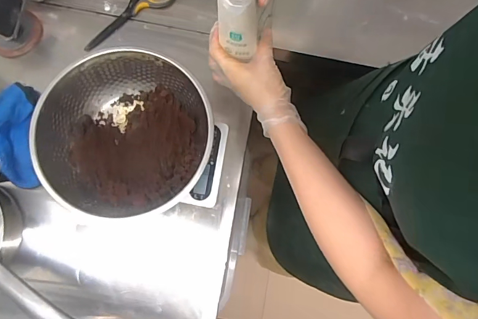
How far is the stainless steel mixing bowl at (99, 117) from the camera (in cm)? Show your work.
Edges: (29, 134), (212, 134)
True size ≈ 26.6 cm
Size in pixels = 212 - 29 = 183 px
Focal length ≈ 360 px
Depth = focal length · true size / size in pixels = 360 · 26.6 / 183 = 52.3 cm
